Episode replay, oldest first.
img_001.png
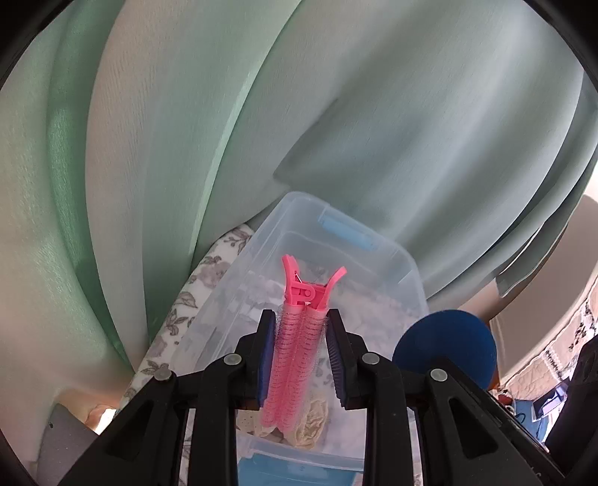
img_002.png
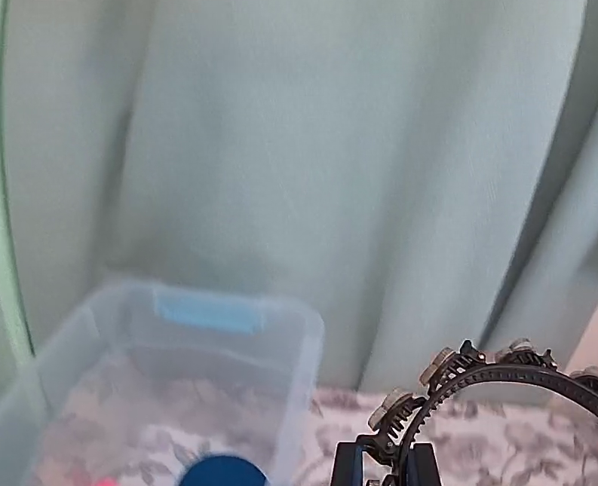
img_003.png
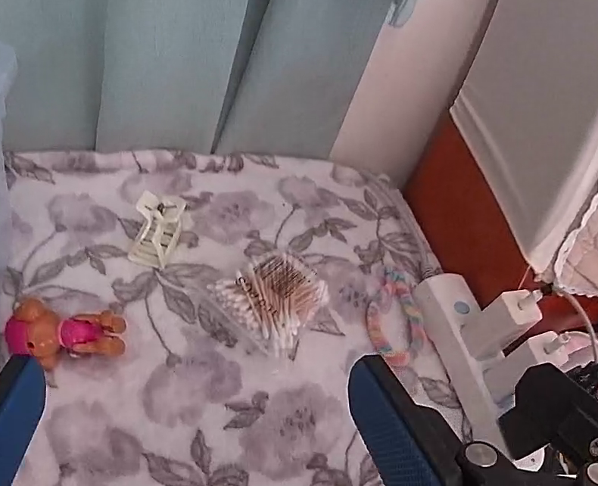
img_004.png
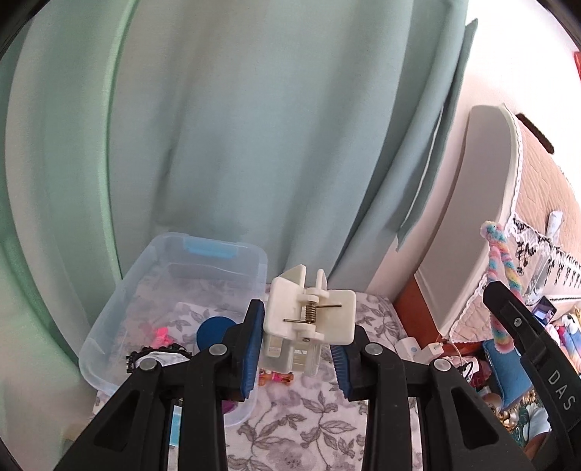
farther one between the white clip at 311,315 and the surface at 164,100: the surface at 164,100
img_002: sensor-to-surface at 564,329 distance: 418 millimetres
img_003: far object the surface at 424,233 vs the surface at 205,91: the surface at 424,233
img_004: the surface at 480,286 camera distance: 323 millimetres
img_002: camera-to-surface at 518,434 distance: 442 millimetres
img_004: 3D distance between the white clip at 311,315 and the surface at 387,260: 514 millimetres
